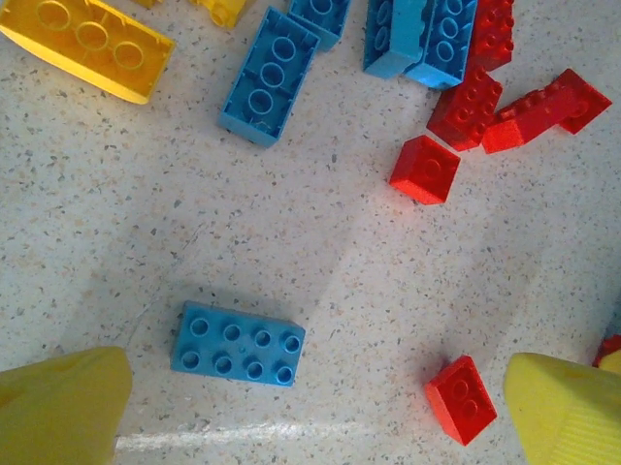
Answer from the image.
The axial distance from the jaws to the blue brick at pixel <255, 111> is 13.0 cm.
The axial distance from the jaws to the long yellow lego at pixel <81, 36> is 11.7 cm.
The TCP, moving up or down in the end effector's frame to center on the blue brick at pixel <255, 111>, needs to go 4.0 cm up.
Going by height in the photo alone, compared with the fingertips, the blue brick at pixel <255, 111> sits higher.
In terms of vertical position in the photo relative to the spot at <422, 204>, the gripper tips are further down.
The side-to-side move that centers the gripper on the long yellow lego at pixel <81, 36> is 10.5 cm left.
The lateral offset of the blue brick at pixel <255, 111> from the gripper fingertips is 3.1 cm left.
